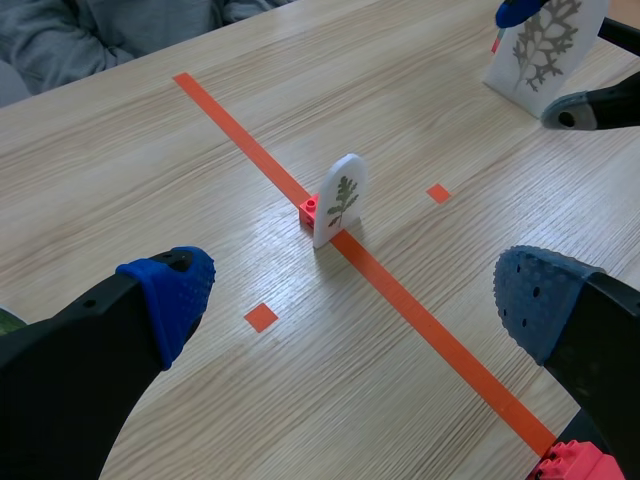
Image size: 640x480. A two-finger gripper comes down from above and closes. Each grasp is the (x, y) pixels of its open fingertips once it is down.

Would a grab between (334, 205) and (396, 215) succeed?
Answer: No

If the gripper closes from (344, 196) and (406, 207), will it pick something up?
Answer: No

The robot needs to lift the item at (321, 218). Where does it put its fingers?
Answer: [[311, 185], [371, 190]]

